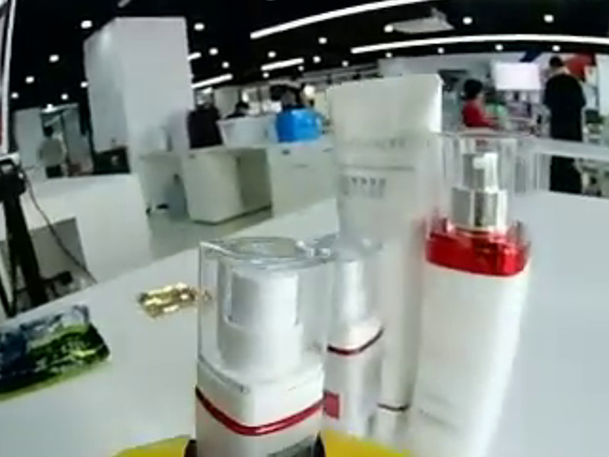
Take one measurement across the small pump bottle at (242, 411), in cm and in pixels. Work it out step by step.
Physical span: about 3.2 cm
Edges: (196, 410), (322, 413)
Span in pixels = sqrt((322 - 196)^2 + (413 - 410)^2) = 126 px
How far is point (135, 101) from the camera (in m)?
4.039
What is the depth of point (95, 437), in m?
0.239
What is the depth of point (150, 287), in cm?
47.8
